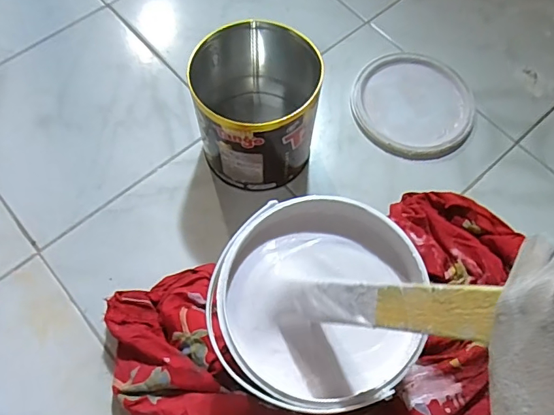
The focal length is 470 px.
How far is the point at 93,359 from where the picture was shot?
0.546 m

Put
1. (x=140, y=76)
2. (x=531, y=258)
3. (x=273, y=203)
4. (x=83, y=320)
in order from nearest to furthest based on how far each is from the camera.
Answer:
(x=531, y=258), (x=273, y=203), (x=83, y=320), (x=140, y=76)

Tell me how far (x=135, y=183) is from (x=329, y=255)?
1.082 feet

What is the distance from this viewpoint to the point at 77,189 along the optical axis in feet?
2.071

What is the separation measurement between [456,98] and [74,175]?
56.5cm

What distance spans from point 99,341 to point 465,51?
68.8 centimetres

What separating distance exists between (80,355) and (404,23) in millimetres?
694

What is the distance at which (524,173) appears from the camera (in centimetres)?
67.2

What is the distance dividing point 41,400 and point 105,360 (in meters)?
0.079

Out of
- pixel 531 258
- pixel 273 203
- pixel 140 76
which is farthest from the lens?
pixel 140 76

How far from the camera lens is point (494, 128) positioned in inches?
27.61

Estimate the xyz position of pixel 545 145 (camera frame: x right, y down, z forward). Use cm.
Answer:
(39.4, -9.2, 69.2)

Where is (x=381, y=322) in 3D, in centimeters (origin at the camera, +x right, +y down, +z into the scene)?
(6.9, 7.6, 31.1)

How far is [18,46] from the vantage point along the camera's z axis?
2.448ft

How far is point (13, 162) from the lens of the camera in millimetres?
654

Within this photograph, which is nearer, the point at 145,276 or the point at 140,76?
the point at 145,276

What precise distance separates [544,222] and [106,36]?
2.333ft

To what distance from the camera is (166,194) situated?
636mm

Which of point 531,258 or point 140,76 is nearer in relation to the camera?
point 531,258

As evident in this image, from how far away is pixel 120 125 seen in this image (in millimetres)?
681

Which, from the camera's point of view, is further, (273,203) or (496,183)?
(496,183)

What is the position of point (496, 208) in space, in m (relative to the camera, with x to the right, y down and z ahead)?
(0.304, 0.001, 0.653)

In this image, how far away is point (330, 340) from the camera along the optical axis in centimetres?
40.7
